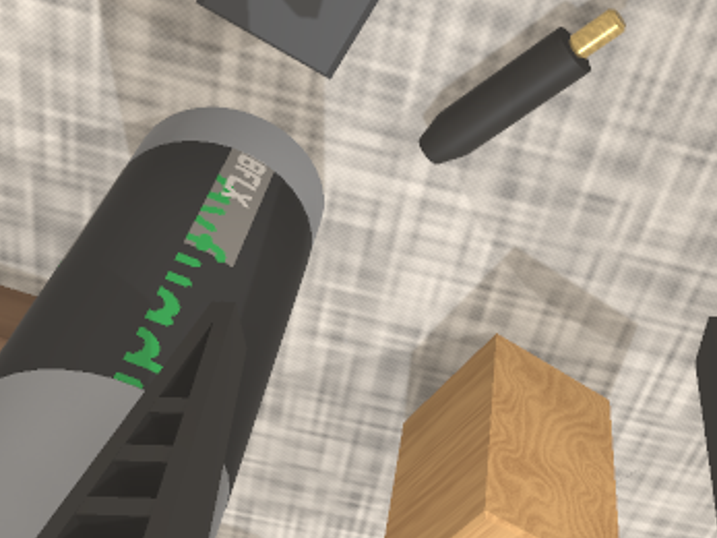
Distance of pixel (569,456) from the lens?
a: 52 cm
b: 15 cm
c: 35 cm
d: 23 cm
d: 23 cm
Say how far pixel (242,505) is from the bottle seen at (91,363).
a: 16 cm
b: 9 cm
a: 16 cm
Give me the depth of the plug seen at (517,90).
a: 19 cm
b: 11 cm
a: 19 cm
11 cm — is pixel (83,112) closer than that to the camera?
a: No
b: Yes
a: No
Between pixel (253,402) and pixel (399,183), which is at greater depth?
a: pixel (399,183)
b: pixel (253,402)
a: pixel (399,183)
